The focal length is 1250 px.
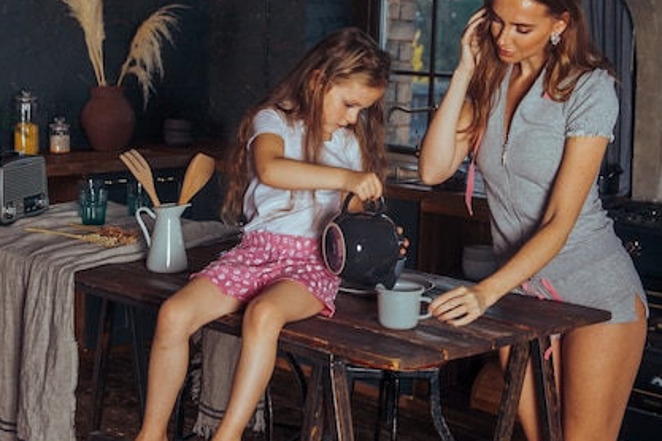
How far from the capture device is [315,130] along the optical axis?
11.1 ft

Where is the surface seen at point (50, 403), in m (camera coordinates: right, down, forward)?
(-0.78, 0.51, 3.48)

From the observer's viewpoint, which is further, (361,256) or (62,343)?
(62,343)

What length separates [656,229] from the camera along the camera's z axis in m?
4.54

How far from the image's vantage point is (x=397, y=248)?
2926 millimetres

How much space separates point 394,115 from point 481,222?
4.28ft

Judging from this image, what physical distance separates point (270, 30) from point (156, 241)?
316cm

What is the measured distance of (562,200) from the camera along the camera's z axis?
9.41ft

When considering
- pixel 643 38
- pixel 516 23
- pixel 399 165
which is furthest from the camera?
pixel 399 165

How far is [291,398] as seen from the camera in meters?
5.40

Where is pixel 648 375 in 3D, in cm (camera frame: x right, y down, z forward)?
(117, 57, 466)

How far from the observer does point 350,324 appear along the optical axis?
2905 millimetres

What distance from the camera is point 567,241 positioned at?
3.02 meters

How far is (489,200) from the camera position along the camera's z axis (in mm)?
3163

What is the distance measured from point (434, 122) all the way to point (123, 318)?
331 cm

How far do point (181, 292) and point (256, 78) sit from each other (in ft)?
11.6

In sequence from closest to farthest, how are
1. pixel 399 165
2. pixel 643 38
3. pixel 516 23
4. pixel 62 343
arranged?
pixel 516 23
pixel 62 343
pixel 643 38
pixel 399 165

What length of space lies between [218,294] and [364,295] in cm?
37

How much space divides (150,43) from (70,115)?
0.53 metres

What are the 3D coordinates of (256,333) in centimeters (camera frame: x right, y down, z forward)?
(-17, 26, 287)

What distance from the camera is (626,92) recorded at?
16.7 feet

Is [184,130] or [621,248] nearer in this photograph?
[621,248]

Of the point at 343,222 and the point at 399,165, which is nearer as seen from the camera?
the point at 343,222
